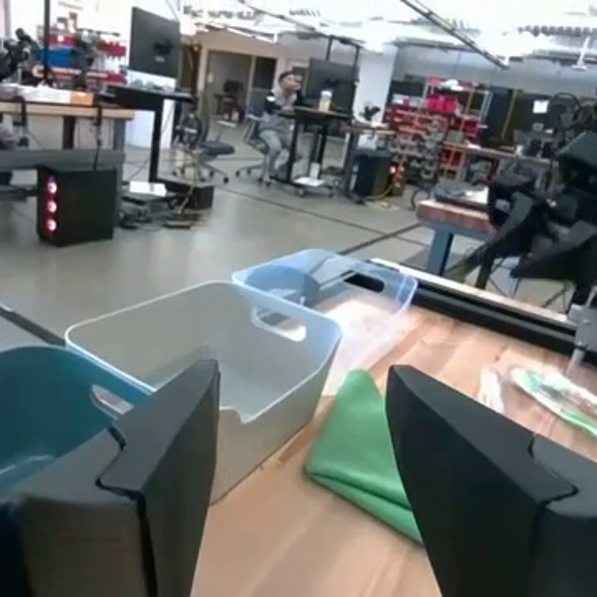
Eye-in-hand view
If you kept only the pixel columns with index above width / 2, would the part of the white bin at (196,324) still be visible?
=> no
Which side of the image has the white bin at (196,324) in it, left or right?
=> left
